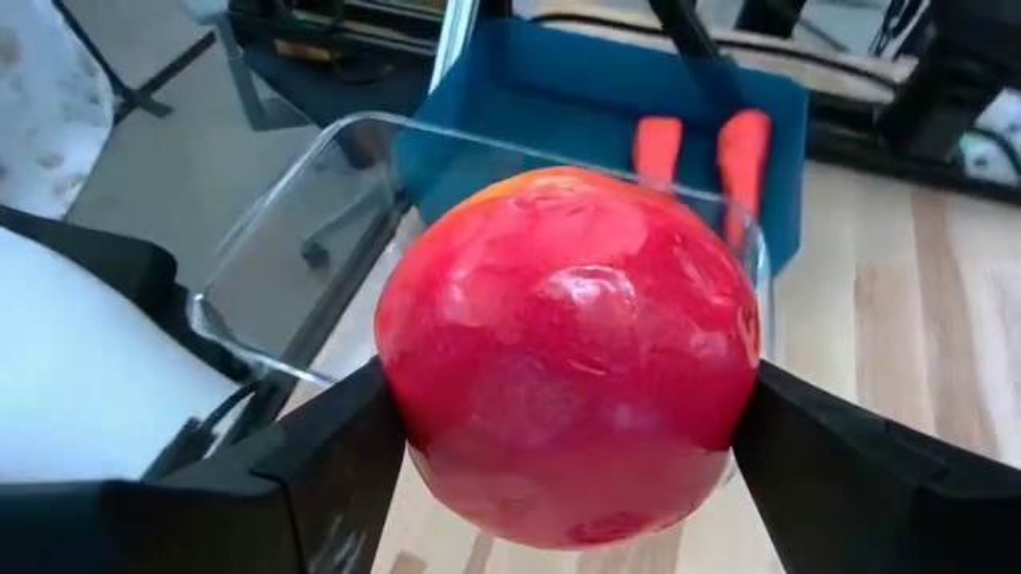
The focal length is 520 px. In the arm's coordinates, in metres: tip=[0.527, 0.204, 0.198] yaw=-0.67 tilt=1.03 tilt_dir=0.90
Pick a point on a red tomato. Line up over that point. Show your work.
Red tomato: at (568, 351)
Where the gripper would land: (568, 379)
Gap right in the image ≈ -0.003 m
Gap up in the image ≈ -0.011 m (as if seen from straight overhead; perspective puts the point's pixel above the landing spot)
Image right, in the arm's axes = (cos(yaw), sin(yaw)) = (cos(-0.67), sin(-0.67)) = (0.784, -0.621)
Image up, in the arm's axes = (-sin(yaw), cos(yaw)) = (0.621, 0.784)
Move = gap right × image right + gap up × image up = -0.003 × (0.784, -0.621) + (-0.011) × (0.621, 0.784) = (-0.009, -0.007) m
Goal = tip + move = (0.527, 0.204) + (-0.009, -0.007) = (0.518, 0.197) m
Distance to move = √((-0.009)² + (-0.007)²) = 0.011 m
Lined up already (within 0.02 m)? 0.011 < 0.02, so yes
